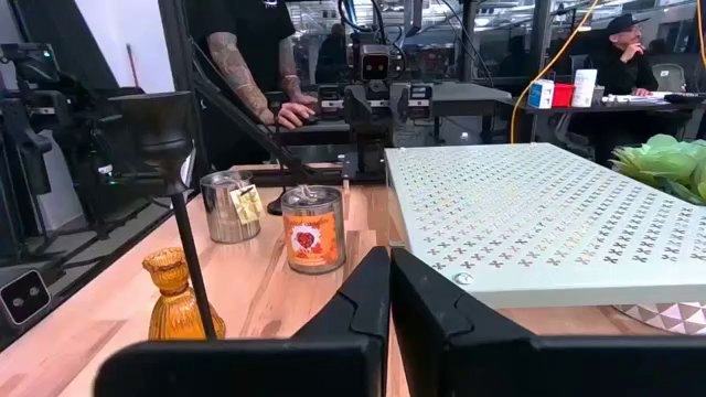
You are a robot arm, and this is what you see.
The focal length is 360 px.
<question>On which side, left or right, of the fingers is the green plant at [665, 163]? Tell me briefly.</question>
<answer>Hmm, right.</answer>
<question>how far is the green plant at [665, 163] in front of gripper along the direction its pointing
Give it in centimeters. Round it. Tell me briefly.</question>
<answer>Close to 21 centimeters.</answer>
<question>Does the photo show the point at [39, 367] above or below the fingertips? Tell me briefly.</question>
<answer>The point at [39, 367] appears below the fingertips in the photo.</answer>
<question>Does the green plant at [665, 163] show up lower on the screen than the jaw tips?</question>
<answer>No.</answer>
